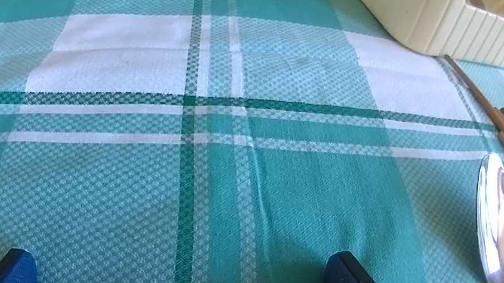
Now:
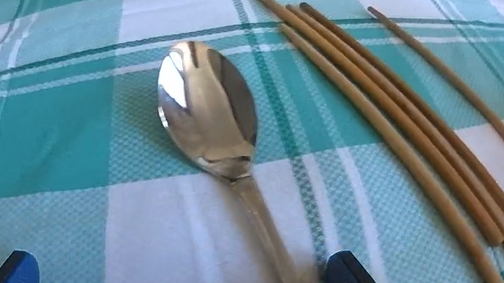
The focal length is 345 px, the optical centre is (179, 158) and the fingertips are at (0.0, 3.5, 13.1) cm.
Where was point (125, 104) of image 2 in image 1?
[421, 203]
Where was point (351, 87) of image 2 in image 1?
out of view
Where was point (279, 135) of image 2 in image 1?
out of view
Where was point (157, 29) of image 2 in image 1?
[411, 103]
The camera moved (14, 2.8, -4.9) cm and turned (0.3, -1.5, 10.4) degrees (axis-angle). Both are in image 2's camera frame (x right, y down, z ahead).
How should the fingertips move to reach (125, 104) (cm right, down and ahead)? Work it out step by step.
Match in image 1: (421, 203)
Lens distortion: too large to triangulate
Estimated depth ≈ 17.0 cm
Right of the camera = (x - centre x) * depth / focal length = (125 - 179) * 17.0 / 345 = -2.7 cm
Down from the camera = (y - centre y) * depth / focal length = (104 - 158) * 17.0 / 345 = -2.7 cm
From the fingertips = (right, down, depth) - fingertips = (-2.7, -2.7, 17.0) - (0.0, 3.5, 13.1) = (-2.7, -6.2, 3.9) cm
If I closed now, would that point be between the fingertips? no
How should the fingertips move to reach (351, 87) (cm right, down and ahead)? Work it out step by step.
Match in image 1: out of view, so can't triangulate
Estimated depth ≈ 15.3 cm
Right of the camera ≈ 8.5 cm
Down from the camera ≈ -3.5 cm
From the fingertips = (right, down, depth) - fingertips = (8.5, -3.5, 15.3) - (0.0, 3.5, 13.1) = (8.5, -7.0, 2.2) cm
If I closed now, would that point be between the fingertips? no
